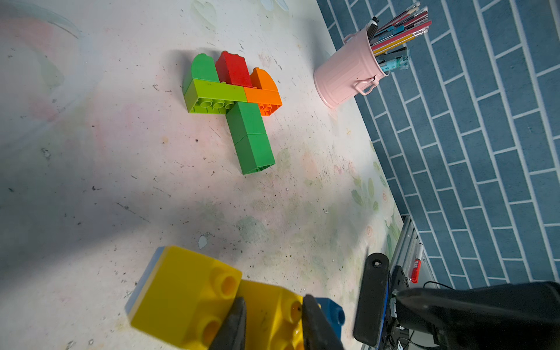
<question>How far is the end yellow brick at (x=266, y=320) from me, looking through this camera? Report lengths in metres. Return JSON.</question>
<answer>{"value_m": 0.081}</answer>
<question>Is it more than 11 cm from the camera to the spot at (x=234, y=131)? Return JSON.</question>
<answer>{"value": true}</answer>
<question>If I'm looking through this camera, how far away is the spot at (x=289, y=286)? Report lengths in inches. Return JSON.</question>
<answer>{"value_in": 10.6}</answer>
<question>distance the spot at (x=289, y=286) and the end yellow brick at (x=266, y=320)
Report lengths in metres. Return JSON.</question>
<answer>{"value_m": 0.204}</answer>
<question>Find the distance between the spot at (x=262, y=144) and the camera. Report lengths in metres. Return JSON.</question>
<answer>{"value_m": 0.246}</answer>
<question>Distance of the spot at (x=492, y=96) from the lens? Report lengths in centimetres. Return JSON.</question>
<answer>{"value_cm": 44.0}</answer>
